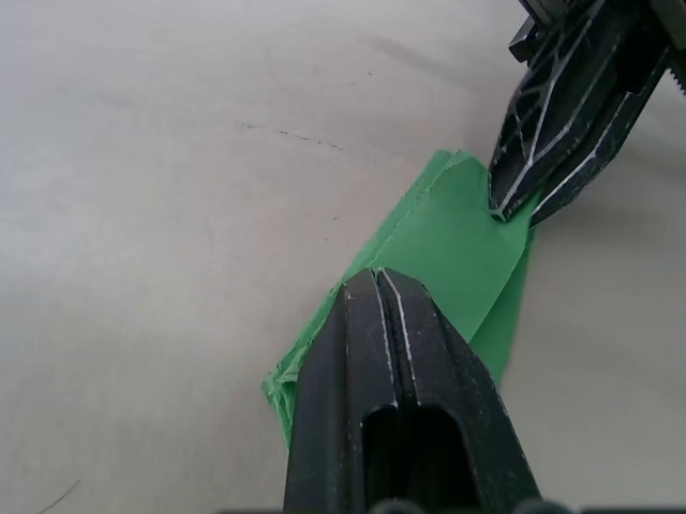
The depth of point [422, 189] is 13.7cm.
Seen from the camera, point [36, 291] lies at a depth of 10.1cm.
Out of point [206, 450] and point [188, 74], closest to the camera is point [206, 450].
The distance between the camera and point [389, 383] comes out to 6.0cm.
Point [132, 449] has a depth from the camera of 8.6cm.
The direct distance between point [36, 291] and point [206, 450] works out to 5.7cm.
The z-distance from the camera to point [77, 122] is 13.7cm.
